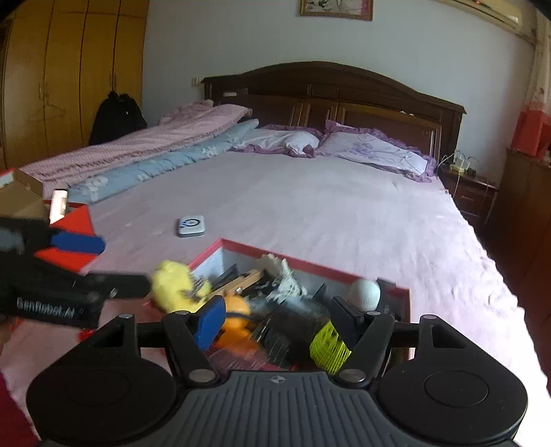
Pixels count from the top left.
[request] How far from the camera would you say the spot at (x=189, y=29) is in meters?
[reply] From the lens, the spot at (x=189, y=29) is about 1.68m away.
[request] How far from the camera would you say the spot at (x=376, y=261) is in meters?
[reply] From the lens, the spot at (x=376, y=261) is about 0.52m away.
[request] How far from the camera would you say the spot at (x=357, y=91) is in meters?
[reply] From the lens, the spot at (x=357, y=91) is about 1.53m away.
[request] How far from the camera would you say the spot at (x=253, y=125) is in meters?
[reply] From the lens, the spot at (x=253, y=125) is about 1.68m away.
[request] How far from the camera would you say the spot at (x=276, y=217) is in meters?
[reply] From the lens, the spot at (x=276, y=217) is about 0.67m away.
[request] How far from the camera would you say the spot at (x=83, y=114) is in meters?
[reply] From the lens, the spot at (x=83, y=114) is about 1.65m away.
